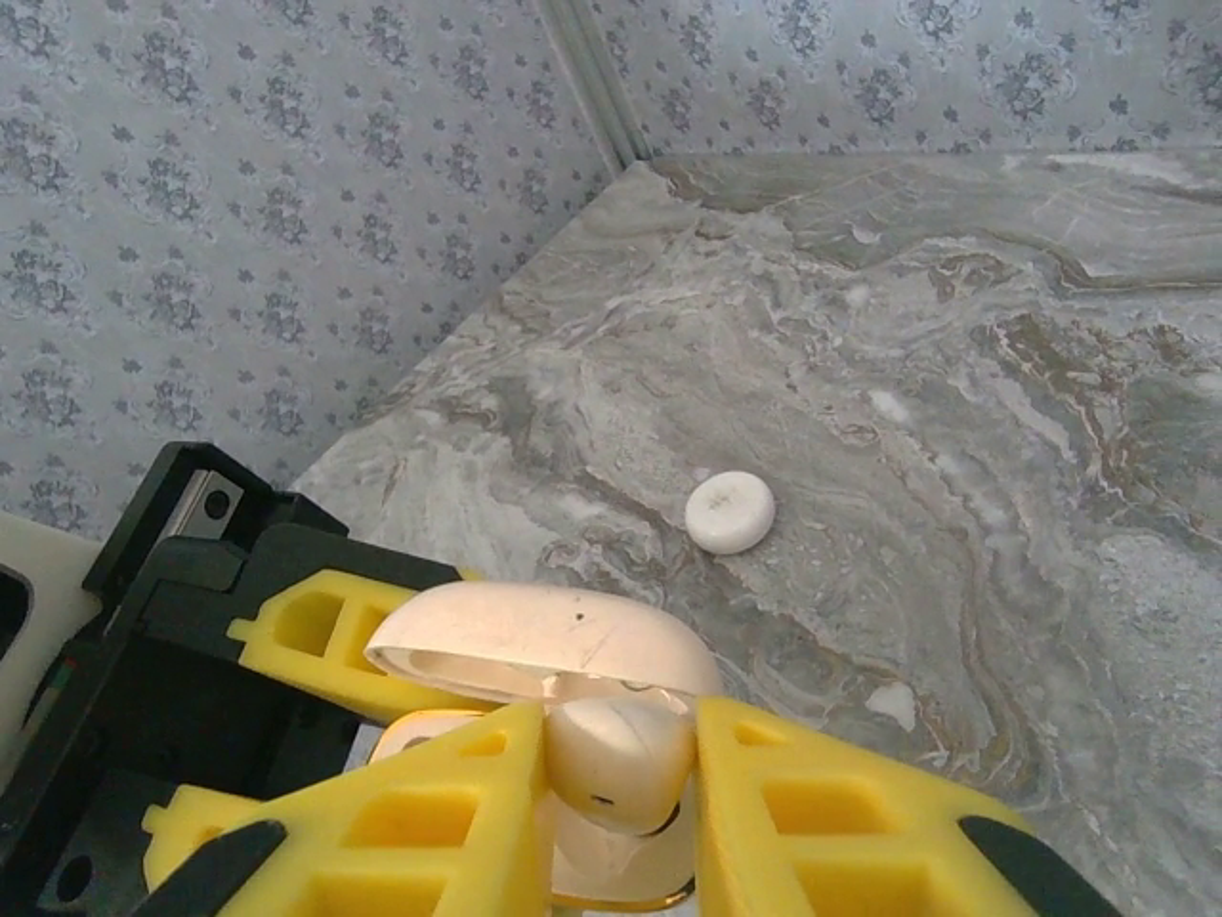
which direction does the small round cream disc at [732, 507] need to be dragged to reach the cream rounded plastic charging case at [489, 640], right or left? -> left
Is the small round cream disc at [732, 507] too wide to go between the gripper's fingers at their full opening of 9cm? True or false? -> False.
If the robot picked up the earbud at [621, 753] and set it down at the small round cream disc at [732, 507], would the object move farther from the camera or closer to the camera? -> farther
What displacement of the cream rounded plastic charging case at [489, 640], in camera-frame left/right, up/down and forward/back, would make it coincide with the earbud at [621, 753]? (in cm) -> right by 1.8, then down by 0.8, then back by 2.0
